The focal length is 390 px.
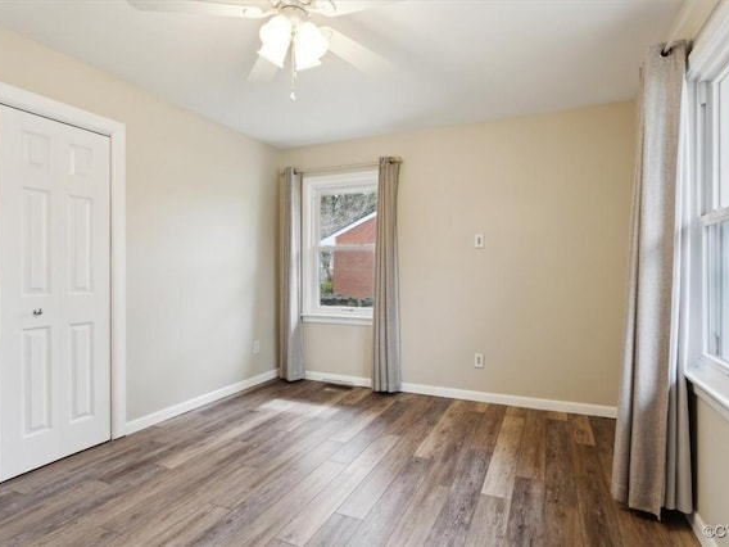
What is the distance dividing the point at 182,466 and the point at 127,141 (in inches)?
86.7

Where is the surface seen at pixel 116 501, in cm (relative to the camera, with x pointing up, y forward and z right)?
(-115, 201, -125)

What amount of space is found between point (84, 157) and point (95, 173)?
0.11 metres

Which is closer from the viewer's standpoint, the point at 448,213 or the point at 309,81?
the point at 309,81

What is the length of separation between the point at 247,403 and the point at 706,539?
3051mm

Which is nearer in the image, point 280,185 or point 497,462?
point 497,462

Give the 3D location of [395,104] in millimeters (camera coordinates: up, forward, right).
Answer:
(1328, 3095, 249)

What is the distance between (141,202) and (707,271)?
11.3 ft

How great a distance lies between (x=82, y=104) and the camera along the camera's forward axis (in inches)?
99.9

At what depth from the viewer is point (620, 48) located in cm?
226

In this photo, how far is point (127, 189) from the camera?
2.81 m

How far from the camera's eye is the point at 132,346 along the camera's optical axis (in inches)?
113

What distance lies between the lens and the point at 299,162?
13.8 ft

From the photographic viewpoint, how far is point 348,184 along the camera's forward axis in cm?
409

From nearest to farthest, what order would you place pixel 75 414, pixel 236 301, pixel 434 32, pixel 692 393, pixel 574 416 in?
pixel 692 393, pixel 434 32, pixel 75 414, pixel 574 416, pixel 236 301

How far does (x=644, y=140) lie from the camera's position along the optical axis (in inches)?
73.6

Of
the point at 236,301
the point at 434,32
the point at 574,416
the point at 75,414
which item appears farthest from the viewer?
the point at 236,301

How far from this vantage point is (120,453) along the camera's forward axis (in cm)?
253

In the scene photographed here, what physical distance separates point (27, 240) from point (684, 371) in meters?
3.48

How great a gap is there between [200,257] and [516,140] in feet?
9.41

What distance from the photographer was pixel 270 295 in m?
4.21

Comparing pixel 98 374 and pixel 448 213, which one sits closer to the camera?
pixel 98 374

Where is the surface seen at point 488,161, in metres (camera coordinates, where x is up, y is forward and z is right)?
(0.98, 3.43, 1.09)
